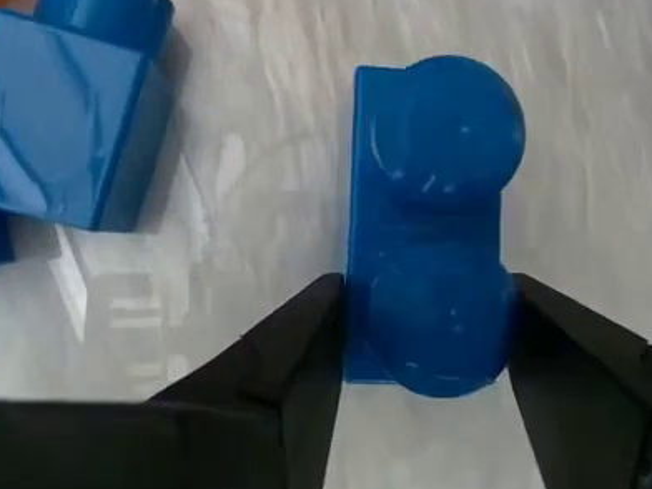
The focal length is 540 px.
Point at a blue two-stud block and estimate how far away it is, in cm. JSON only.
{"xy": [428, 227], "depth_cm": 9.8}
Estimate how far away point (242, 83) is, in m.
0.143
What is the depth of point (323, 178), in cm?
14.5
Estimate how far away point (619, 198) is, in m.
0.162
